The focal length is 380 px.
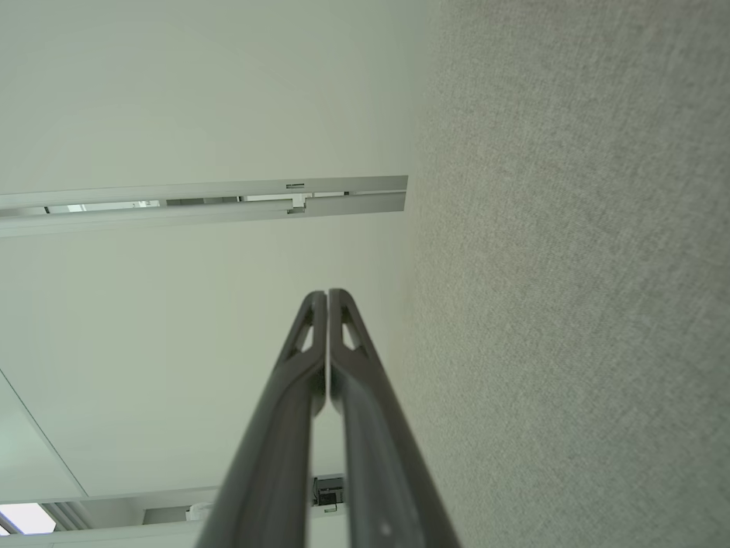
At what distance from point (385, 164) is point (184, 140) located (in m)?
0.375

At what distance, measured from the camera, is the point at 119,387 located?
0.944 m

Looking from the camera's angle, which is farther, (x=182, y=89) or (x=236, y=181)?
(x=236, y=181)

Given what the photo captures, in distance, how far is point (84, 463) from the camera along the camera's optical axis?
109.1 centimetres

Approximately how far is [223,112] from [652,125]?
644mm

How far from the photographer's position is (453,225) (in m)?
0.296

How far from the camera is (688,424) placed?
138 mm

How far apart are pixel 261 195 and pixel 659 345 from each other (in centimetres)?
68.6

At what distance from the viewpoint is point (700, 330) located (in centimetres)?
13.2

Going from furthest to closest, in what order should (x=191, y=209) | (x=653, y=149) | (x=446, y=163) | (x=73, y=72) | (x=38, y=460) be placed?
(x=38, y=460)
(x=191, y=209)
(x=73, y=72)
(x=446, y=163)
(x=653, y=149)

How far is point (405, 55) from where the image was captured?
645mm

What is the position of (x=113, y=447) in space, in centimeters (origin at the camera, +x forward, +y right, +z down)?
(107.4, -75.9, 53.0)

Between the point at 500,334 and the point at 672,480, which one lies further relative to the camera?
the point at 500,334

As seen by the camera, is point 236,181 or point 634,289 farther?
point 236,181

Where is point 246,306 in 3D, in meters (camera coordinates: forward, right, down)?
(0.875, -0.276, 0.078)

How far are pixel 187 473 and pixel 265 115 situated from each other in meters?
1.155

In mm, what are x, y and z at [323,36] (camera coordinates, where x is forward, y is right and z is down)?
(605, -64, -380)

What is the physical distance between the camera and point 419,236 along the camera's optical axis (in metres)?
0.372

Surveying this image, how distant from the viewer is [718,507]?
0.130m

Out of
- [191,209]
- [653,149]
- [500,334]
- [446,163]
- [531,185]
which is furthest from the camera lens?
[191,209]

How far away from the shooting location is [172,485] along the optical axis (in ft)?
3.996

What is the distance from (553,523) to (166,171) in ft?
2.401

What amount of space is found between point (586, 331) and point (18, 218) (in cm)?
91.9
